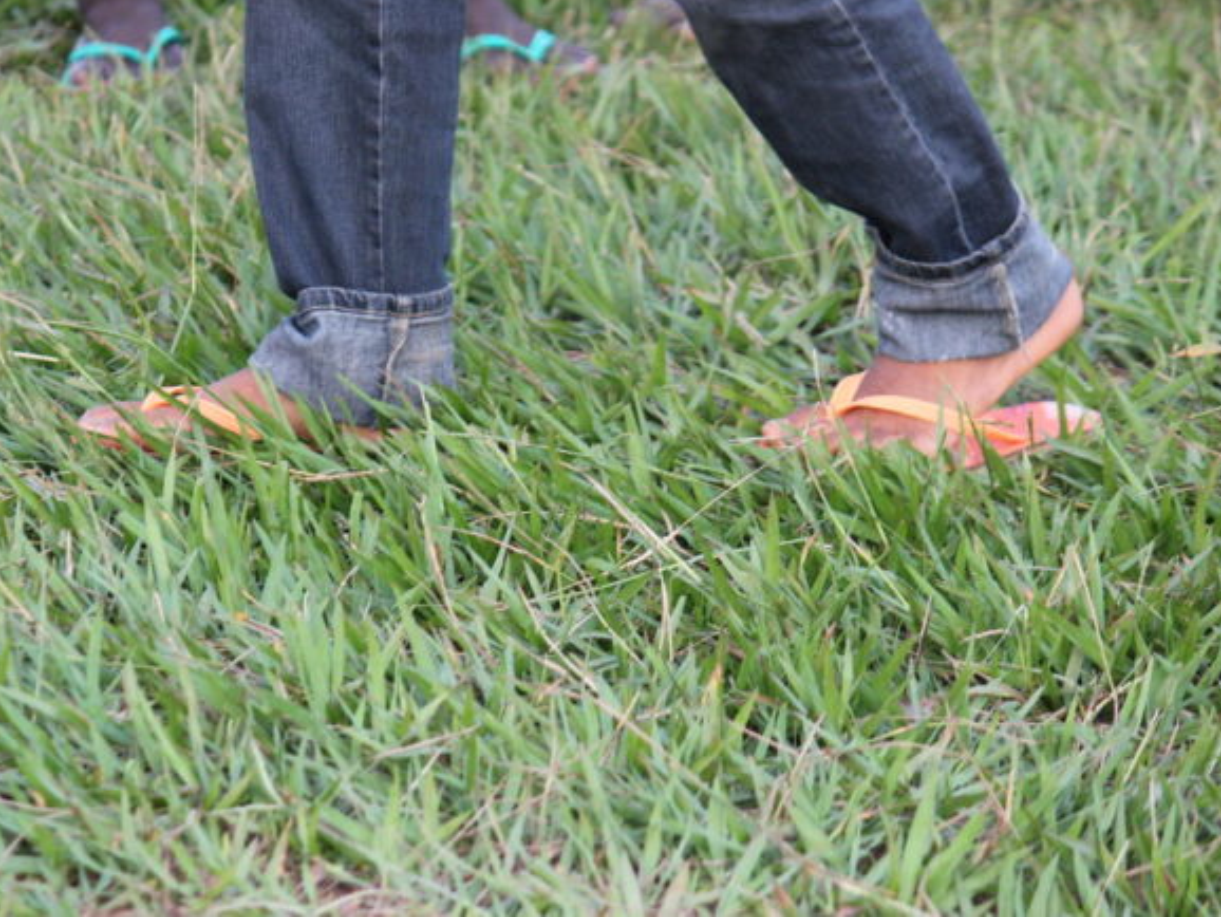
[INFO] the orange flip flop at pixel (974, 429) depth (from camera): 1.9 m.
